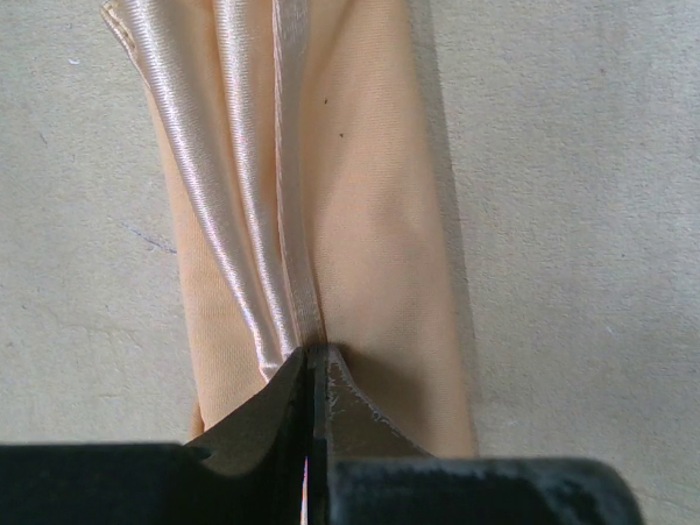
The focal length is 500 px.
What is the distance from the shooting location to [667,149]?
0.118 m

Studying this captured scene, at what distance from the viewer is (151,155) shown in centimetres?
15.8

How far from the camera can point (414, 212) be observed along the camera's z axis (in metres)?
0.133

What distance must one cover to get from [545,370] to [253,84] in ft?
0.361

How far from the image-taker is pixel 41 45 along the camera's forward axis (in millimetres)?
161

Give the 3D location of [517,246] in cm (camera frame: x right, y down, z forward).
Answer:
(4.4, -0.4, 13.3)

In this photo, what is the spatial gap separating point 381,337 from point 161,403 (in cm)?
9.3

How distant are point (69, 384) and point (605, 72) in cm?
20.7

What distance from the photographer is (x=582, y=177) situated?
125 millimetres

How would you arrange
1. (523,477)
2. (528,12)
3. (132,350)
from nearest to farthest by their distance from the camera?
(523,477)
(528,12)
(132,350)

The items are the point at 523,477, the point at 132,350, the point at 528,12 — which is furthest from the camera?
the point at 132,350

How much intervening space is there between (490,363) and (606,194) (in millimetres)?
54

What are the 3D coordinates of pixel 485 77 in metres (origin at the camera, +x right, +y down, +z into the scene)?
(0.034, -0.046, 0.126)

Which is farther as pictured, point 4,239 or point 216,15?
point 4,239

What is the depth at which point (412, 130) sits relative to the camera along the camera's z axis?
5.07 inches

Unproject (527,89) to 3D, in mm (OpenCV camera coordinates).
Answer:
(44, -43, 124)

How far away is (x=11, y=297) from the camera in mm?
191

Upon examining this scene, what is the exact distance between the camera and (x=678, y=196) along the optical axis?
120 mm

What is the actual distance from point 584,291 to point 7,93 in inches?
7.64

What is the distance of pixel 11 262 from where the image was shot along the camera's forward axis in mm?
187

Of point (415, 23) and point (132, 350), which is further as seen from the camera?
point (132, 350)

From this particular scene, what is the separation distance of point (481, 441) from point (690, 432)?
0.054 meters
